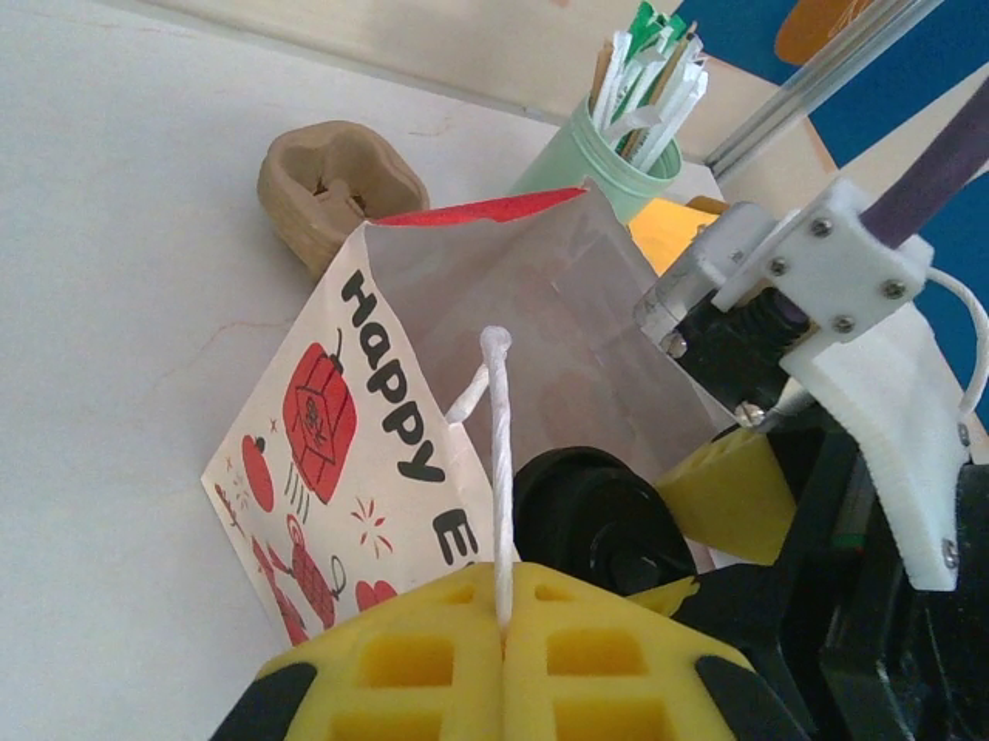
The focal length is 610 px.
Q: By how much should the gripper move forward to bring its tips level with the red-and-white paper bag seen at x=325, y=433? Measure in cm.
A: around 11 cm
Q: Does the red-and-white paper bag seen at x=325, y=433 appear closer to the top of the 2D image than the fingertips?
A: yes
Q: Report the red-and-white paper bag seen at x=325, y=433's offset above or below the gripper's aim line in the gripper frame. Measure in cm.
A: 4 cm down
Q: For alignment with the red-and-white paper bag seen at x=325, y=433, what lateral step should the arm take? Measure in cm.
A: 6 cm to the left
